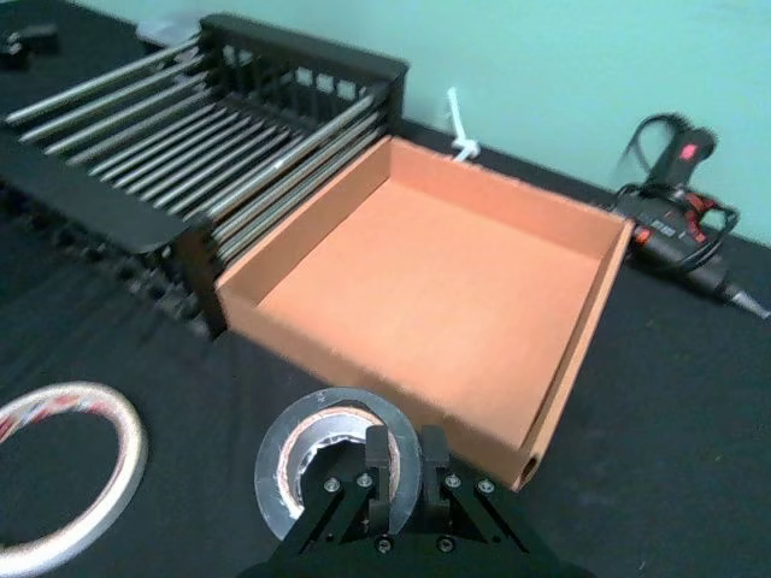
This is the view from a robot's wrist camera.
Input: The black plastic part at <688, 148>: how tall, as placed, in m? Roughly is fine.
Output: Approx. 0.07 metres.
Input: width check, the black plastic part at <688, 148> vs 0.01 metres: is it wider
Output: Yes.
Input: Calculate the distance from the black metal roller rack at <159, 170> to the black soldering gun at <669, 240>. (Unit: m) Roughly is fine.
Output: Approx. 0.40 metres.
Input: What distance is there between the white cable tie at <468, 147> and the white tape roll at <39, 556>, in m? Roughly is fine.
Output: Approx. 0.41 metres.
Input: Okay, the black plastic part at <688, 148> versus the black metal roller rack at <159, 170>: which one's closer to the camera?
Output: The black plastic part.
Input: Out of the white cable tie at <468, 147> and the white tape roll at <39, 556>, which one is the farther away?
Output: The white cable tie.
